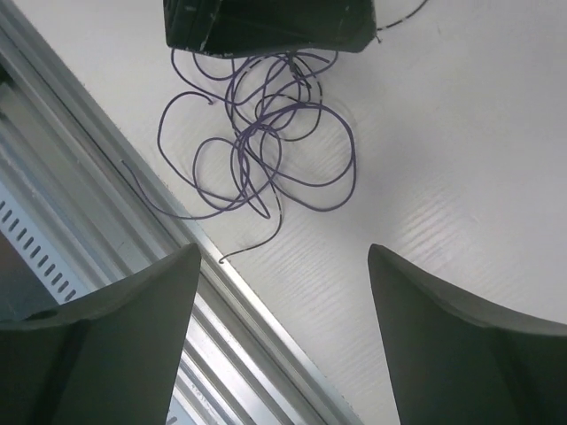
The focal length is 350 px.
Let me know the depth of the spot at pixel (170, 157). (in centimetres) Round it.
28 cm
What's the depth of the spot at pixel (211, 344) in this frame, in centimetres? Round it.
30 cm
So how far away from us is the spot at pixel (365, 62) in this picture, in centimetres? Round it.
24 cm
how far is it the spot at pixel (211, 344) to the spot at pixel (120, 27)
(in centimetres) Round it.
28 cm
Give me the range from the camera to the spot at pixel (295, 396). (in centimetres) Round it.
29 cm
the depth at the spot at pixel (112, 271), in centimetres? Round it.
31 cm
